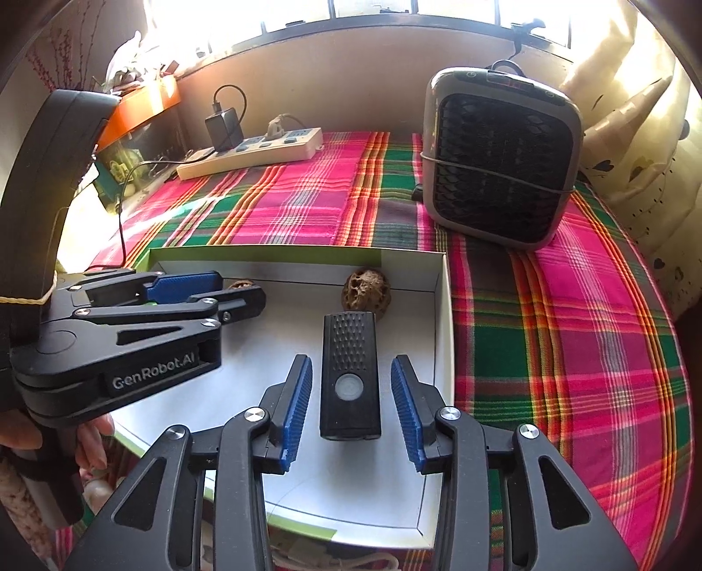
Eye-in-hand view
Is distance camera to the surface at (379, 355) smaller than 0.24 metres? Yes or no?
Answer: Yes
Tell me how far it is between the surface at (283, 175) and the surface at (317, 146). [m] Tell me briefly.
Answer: About 0.084 metres, straight-line.
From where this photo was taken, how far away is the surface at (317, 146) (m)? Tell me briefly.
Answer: 0.351 metres or so.
